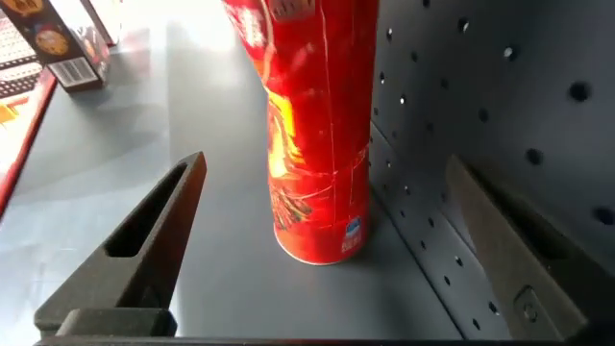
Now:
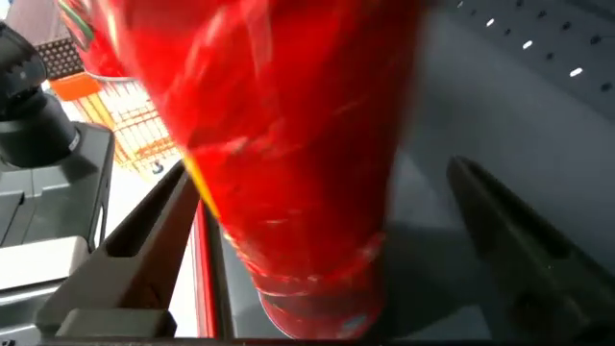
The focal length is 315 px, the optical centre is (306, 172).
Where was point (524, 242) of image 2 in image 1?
on the gripper
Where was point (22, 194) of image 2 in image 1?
out of view
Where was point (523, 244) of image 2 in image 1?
on the gripper
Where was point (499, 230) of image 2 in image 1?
on the gripper
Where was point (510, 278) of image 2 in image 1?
on the gripper
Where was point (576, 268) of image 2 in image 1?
on the gripper
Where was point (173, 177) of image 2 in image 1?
on the gripper
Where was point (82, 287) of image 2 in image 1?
on the gripper
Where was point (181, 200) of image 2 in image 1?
on the gripper
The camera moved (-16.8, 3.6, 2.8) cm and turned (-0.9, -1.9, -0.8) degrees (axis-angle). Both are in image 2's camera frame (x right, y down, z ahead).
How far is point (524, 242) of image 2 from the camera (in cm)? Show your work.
In image 1: it moves with the camera, so can't triangulate
Depth by eye: about 8.0 cm
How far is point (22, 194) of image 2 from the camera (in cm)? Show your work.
In image 1: out of view, so can't triangulate
Depth by eye: about 37.8 cm
